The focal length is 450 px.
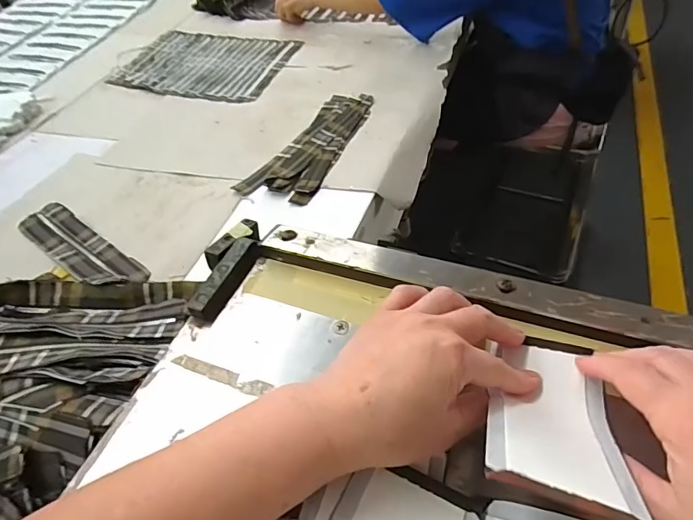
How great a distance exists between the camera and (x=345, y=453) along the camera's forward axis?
0.725ft

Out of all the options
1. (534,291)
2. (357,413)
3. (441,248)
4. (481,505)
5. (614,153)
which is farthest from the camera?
(614,153)

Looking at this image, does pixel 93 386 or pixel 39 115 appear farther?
pixel 39 115

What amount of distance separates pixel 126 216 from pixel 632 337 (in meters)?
0.637

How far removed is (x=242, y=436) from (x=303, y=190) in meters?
0.464

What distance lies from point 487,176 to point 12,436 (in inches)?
54.23

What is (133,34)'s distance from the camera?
115.9 cm

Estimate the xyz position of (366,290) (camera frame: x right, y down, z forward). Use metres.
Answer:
(0.016, 0.024, 0.366)

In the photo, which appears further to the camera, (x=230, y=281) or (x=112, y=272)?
(x=112, y=272)

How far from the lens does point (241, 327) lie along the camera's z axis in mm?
352

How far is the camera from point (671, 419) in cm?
22.3

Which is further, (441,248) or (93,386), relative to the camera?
(441,248)

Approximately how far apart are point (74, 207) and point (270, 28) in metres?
0.693

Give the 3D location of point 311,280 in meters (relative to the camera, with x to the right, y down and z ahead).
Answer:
(-0.029, 0.017, 0.381)

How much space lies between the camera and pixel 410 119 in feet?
2.434

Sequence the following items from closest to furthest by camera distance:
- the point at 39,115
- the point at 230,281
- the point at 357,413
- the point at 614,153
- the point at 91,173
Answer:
the point at 357,413 < the point at 230,281 < the point at 91,173 < the point at 39,115 < the point at 614,153

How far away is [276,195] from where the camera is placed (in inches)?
25.54

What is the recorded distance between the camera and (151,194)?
69.5cm

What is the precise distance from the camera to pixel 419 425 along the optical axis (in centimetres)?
23.6

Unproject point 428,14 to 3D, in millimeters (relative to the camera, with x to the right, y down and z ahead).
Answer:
(165, -494, 918)

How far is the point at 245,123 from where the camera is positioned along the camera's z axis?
2.669 ft

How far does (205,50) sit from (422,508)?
1.082m

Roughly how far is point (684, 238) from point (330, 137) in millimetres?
1756
